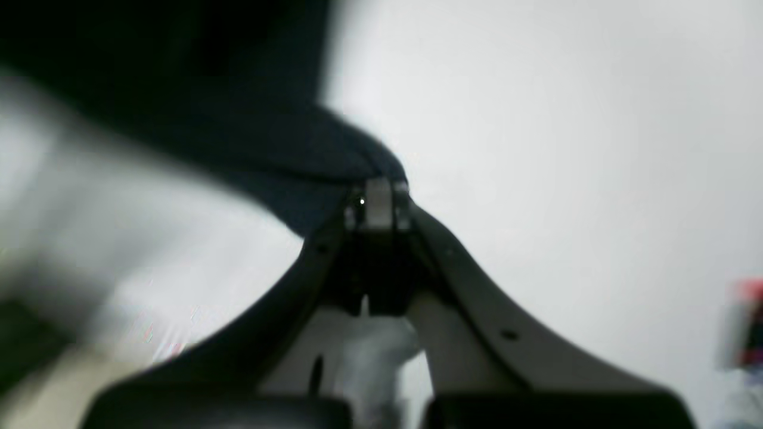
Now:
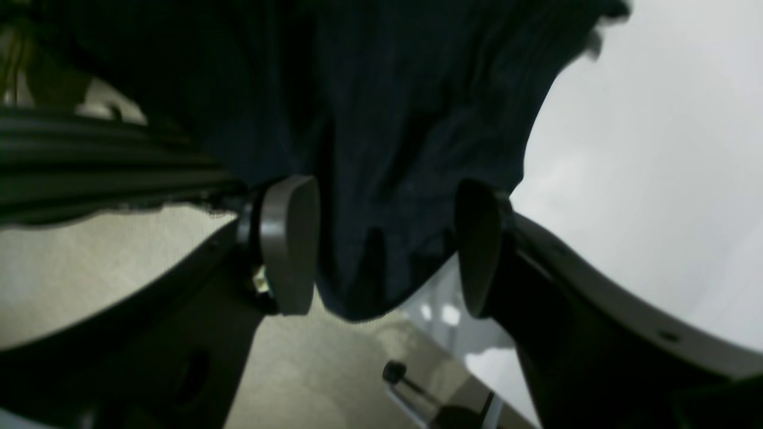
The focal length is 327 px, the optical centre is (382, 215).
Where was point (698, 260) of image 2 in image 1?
[629, 310]
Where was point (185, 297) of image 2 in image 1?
on the gripper
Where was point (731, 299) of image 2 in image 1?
[661, 335]
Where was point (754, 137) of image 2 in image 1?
[645, 200]
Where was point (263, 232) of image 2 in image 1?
moved
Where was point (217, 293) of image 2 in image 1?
on the gripper
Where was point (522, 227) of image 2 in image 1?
on the gripper
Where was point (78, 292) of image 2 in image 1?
out of view
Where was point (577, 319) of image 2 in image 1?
on the gripper
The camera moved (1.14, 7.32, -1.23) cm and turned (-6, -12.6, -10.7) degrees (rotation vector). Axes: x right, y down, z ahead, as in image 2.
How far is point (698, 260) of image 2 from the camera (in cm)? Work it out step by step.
Match in image 1: (629, 310)
Lens distortion: small
Without the rotation = (629, 310) rotated by (6, 12.6, 10.7) degrees = (728, 349)
Parallax in y = 349 - 260 = 89 px
Pixels from centre = 349 - 215 = 134 px
Depth = (focal length * move down - pixels from centre * move ahead) / parallax = (327 * 7.32 - 134 * (-1.23)) / 89 = (2393.64 - (-164.82)) / 89 = 2558.46 / 89 = 28.7 cm
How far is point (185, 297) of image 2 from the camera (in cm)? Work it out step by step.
Match in image 1: it moves with the camera, so can't triangulate
Depth ~ 6.3 cm
